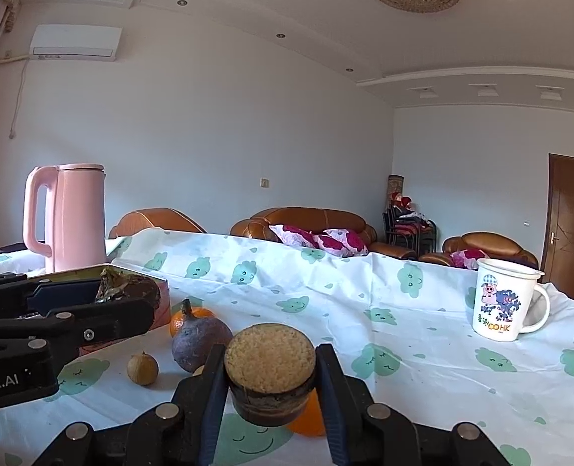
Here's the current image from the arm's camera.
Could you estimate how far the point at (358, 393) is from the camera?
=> The point at (358, 393) sits about 8.4 centimeters away.
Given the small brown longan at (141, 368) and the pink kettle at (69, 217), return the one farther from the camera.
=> The farther one is the pink kettle.
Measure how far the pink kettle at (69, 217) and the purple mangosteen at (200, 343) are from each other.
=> Straight line: 45.0 centimeters.
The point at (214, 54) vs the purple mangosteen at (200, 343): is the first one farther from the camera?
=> yes
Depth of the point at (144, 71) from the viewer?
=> About 228.2 centimeters.
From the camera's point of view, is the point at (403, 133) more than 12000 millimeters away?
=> no
